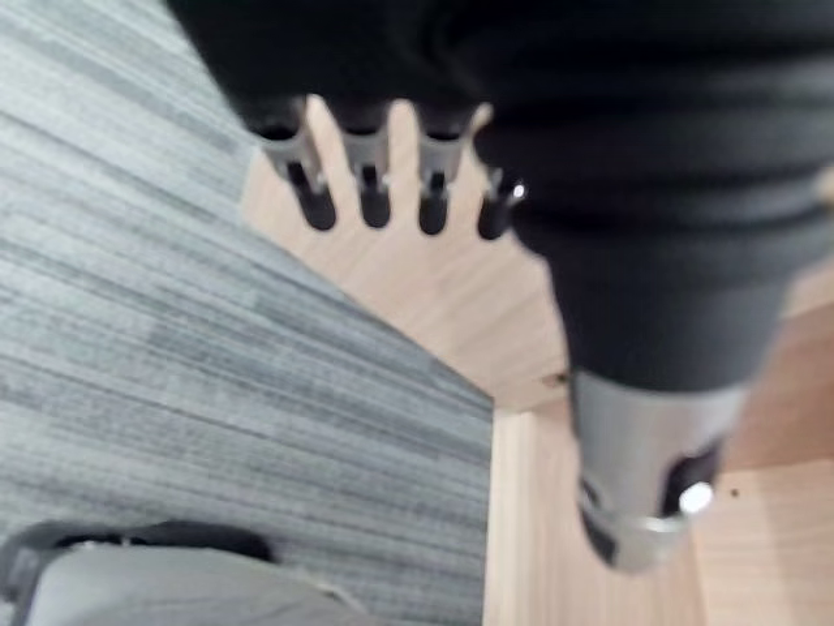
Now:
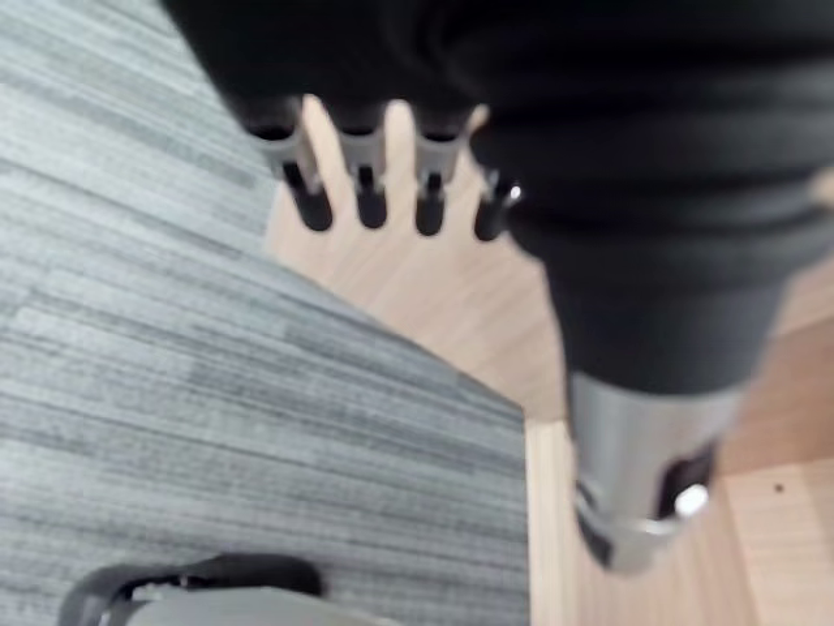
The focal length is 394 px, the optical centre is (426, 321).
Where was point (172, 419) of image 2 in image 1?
[128, 379]
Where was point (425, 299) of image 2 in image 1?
[401, 277]
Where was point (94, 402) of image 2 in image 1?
[45, 354]
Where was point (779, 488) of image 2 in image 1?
[735, 493]
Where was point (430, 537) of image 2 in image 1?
[389, 519]
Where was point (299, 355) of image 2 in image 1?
[267, 326]
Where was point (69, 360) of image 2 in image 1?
[22, 309]
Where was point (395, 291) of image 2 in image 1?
[371, 267]
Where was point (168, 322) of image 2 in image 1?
[132, 280]
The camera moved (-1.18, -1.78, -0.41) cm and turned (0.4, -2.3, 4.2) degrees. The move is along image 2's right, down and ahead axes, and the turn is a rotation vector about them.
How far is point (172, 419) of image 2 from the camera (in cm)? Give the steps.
Match in image 1: (128, 379)
Lens distortion: small
Corrected for the turn = (128, 379) rotated by (-0.4, 2.3, -4.2) degrees = (157, 401)
Disparity in y = 401 - 419 = -18 px
Pixels from centre = 401 - 321 = 80 px
Depth = (focal length * move down - pixels from centre * move ahead) / disparity = (394 * (-1.78) - 80 * (-0.41)) / (-18) = (-701.32 - (-32.8)) / (-18) = -668.52 / (-18) = 37.1 cm
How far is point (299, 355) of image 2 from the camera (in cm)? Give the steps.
Match in image 1: (267, 326)
Lens distortion: small
Corrected for the turn = (267, 326) rotated by (-0.4, 2.3, -4.2) degrees = (286, 340)
Disparity in y = 340 - 355 = -15 px
Pixels from centre = 340 - 321 = 19 px
Depth = (focal length * move down - pixels from centre * move ahead) / disparity = (394 * (-1.78) - 19 * (-0.41)) / (-15) = (-701.32 - (-7.79)) / (-15) = -693.53 / (-15) = 46.2 cm
